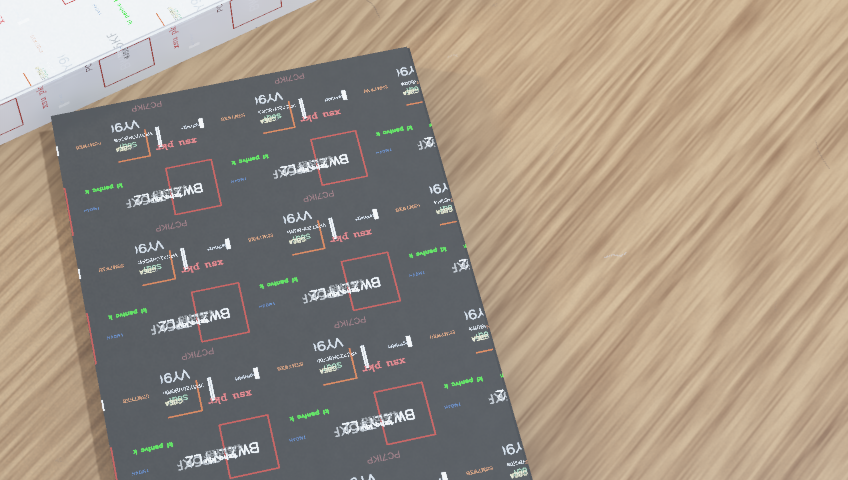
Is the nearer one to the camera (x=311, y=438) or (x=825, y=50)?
(x=311, y=438)

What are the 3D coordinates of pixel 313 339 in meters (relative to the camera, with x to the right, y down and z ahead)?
(-0.039, 0.035, 0.803)

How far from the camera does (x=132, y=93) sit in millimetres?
876

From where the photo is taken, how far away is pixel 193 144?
84.7 centimetres

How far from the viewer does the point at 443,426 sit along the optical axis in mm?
784

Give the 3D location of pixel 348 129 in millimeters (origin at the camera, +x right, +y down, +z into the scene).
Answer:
(-28, -41, 850)

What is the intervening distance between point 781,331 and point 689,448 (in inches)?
2.30

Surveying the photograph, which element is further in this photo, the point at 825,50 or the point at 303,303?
the point at 825,50

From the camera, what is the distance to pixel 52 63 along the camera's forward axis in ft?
2.800

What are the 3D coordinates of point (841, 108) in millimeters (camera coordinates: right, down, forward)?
(158, -50, 868)

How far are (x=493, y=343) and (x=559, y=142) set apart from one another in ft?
0.319

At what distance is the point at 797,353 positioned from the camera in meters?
0.812

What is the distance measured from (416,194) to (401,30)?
86mm

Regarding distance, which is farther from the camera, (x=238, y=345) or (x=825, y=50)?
(x=825, y=50)

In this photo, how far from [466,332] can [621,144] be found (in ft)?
0.350

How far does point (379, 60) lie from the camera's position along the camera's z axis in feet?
2.843

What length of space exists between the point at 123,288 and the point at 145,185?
0.144 ft

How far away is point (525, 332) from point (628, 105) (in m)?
0.107

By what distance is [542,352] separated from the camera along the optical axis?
0.814 metres

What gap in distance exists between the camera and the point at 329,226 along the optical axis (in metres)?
0.828

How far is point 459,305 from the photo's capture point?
2.655ft
